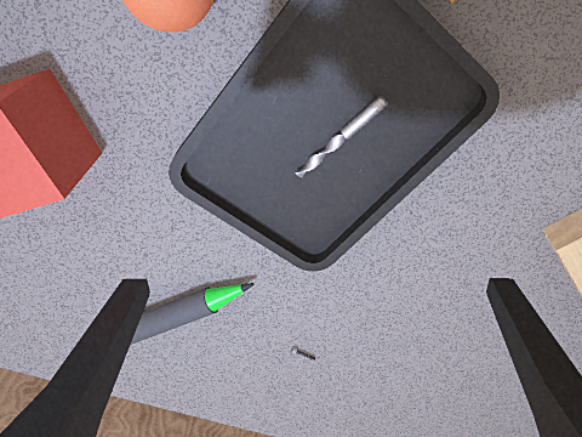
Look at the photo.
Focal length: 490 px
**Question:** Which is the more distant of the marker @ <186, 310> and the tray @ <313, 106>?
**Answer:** marker

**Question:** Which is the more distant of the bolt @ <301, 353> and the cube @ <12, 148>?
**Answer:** bolt

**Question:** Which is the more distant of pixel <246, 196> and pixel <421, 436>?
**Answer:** pixel <421, 436>

